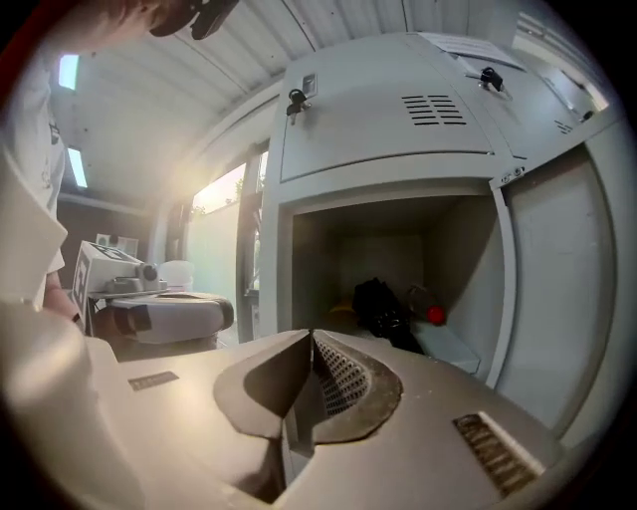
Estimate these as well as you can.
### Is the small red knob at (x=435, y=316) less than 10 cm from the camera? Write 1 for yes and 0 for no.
0

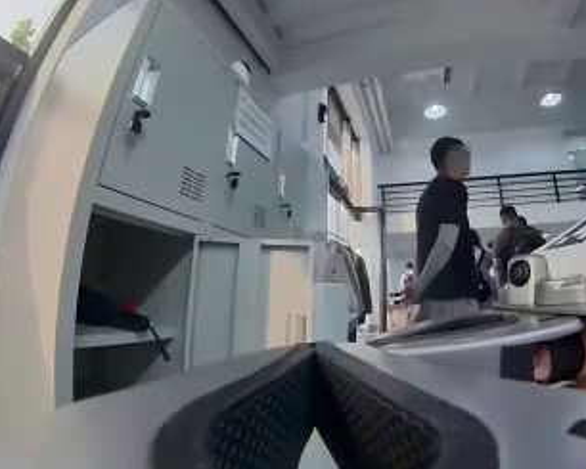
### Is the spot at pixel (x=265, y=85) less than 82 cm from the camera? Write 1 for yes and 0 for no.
0

